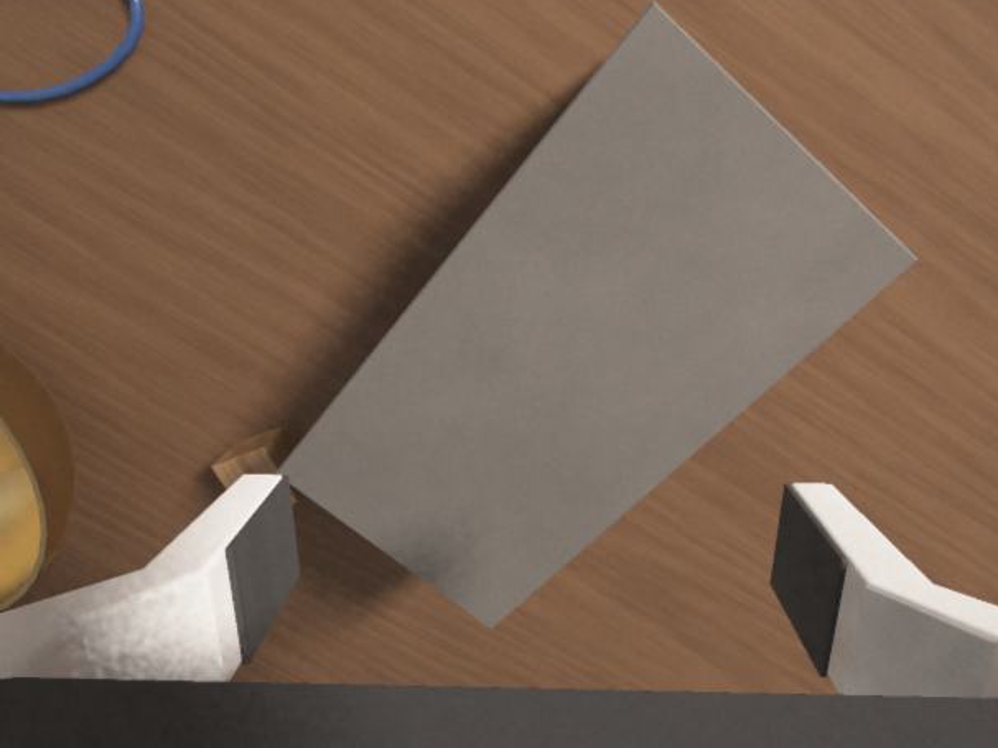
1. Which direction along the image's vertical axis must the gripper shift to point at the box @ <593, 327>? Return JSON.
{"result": "up"}
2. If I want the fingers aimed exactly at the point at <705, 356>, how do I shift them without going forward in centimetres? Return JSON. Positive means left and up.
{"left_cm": -5.5, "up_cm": 1.0}
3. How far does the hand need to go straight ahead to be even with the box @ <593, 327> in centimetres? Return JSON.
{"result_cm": 8.8}
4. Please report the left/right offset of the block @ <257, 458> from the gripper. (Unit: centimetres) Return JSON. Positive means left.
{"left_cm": 13.9}
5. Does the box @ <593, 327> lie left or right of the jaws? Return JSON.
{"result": "right"}
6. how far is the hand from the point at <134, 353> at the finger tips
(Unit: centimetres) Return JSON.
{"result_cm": 29.3}
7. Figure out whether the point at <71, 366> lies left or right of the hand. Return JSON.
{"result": "left"}
